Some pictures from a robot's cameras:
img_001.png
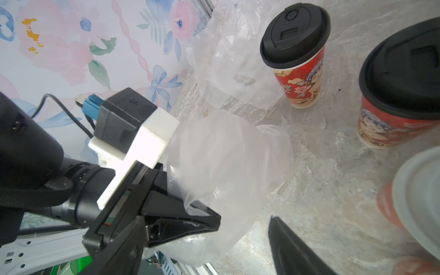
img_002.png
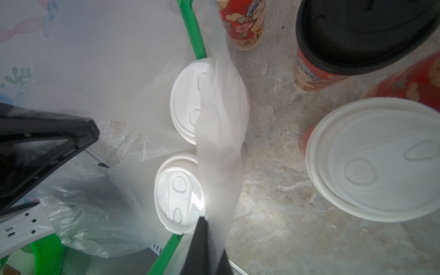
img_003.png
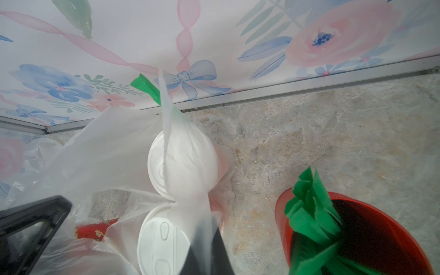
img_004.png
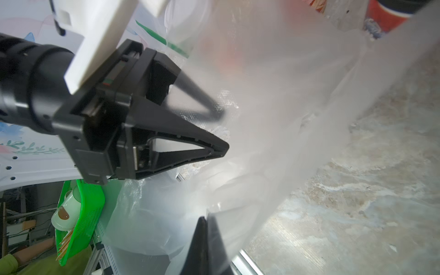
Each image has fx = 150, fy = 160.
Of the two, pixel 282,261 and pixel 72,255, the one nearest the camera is pixel 282,261.
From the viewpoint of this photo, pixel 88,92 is 3.3 in away.
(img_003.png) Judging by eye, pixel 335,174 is 10.8 in from the camera.
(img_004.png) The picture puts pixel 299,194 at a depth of 11.0 in.
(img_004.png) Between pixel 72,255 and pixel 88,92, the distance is 39.9 in.
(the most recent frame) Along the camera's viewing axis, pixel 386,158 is 8.8 in out.
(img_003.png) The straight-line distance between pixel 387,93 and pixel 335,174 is 6.3 in.
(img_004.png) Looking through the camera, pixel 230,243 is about 13.3 in away.
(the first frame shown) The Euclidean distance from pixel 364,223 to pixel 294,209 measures 3.9 in.
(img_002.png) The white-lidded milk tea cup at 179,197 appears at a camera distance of 7.2 in.
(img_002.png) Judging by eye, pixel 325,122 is 5.1 in from the camera.
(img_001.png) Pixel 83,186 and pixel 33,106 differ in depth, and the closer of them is pixel 83,186.
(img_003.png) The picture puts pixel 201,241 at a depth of 2.9 in.
